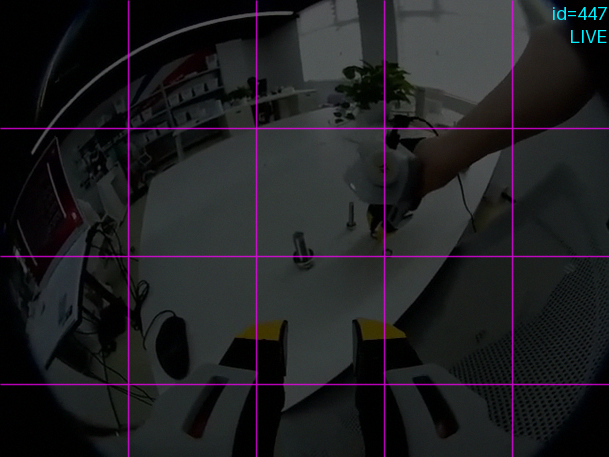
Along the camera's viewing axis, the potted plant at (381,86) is 0.756 metres out.
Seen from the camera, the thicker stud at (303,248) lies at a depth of 0.309 metres.
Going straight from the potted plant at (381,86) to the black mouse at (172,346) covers 1.169 metres.
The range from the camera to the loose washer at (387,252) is 0.338 metres.
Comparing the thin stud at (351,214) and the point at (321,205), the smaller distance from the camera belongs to the thin stud at (351,214).
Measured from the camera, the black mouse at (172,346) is 0.218 metres away.
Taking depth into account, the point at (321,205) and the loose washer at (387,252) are 0.188 metres apart.
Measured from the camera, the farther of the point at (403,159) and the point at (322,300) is the point at (322,300).
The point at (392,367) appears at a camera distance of 0.062 metres.
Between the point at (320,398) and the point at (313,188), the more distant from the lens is the point at (313,188).
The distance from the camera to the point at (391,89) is 0.769 metres.
